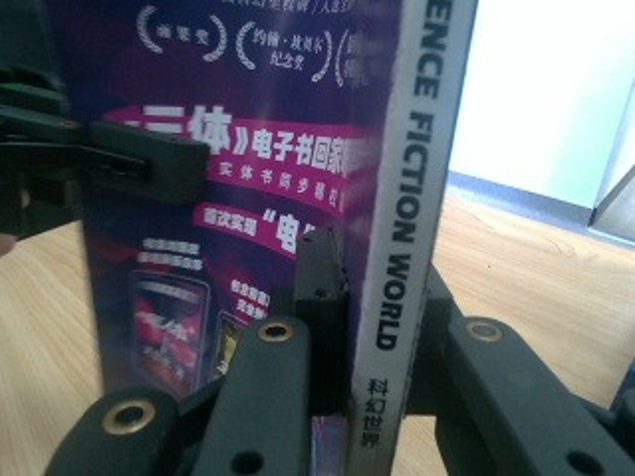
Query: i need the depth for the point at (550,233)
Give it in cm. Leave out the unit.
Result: 45.3
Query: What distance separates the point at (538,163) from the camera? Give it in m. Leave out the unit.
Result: 1.718
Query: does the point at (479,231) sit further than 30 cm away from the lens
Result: Yes
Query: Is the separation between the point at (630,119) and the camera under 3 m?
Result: Yes
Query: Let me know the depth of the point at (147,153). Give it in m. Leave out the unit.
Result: 0.150
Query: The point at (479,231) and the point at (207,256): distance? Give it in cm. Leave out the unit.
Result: 36.8
